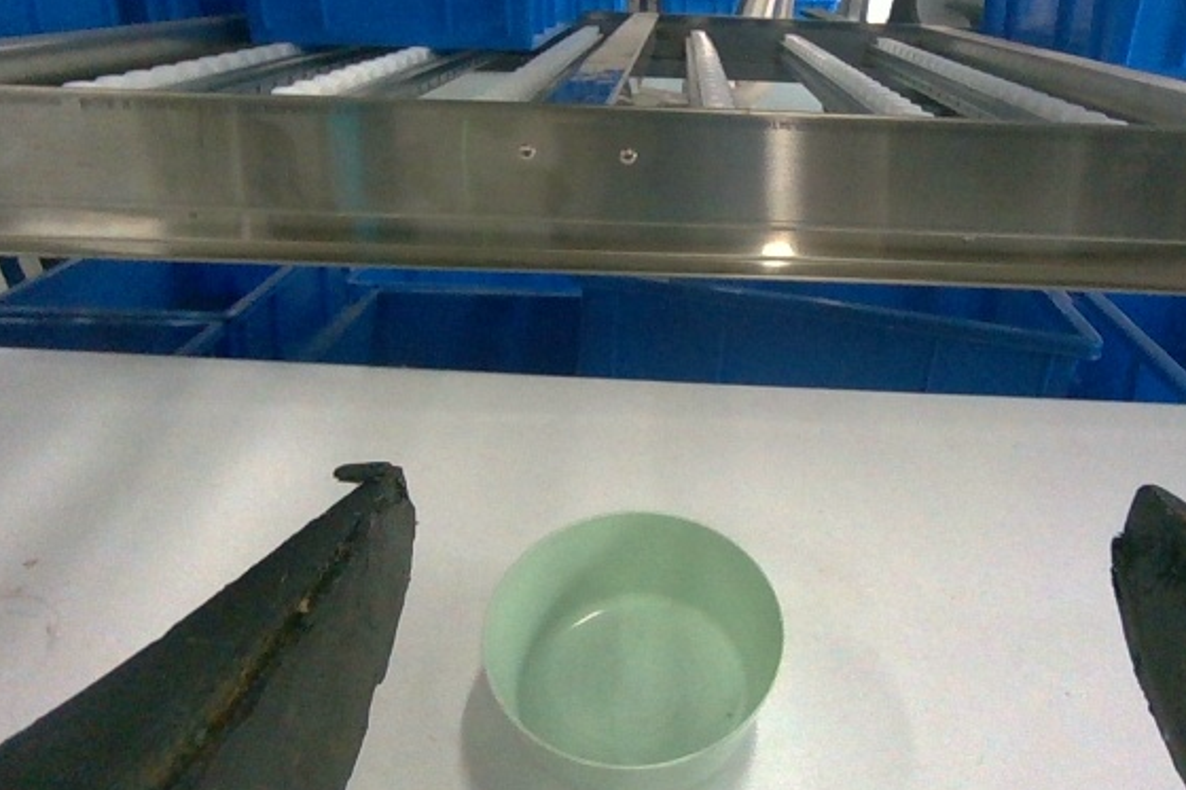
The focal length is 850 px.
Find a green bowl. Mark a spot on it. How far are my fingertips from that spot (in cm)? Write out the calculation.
Where the fingertips would meet: at (767, 501), depth ≈ 10.1 cm
Green bowl: at (632, 663), depth ≈ 36.8 cm
Forward = object depth − fingertip depth = 36.8 − 10.1 = 26.7 cm
Right of the fingertips ≈ -3.5 cm
Down from the fingertips ≈ 13.1 cm
Distance = √(forward² + right² + down²) = √(26.7² + (-3.5)² + 13.1²) = 29.9 cm
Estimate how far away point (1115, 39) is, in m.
0.96
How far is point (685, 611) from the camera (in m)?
0.39
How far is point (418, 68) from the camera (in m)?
0.86
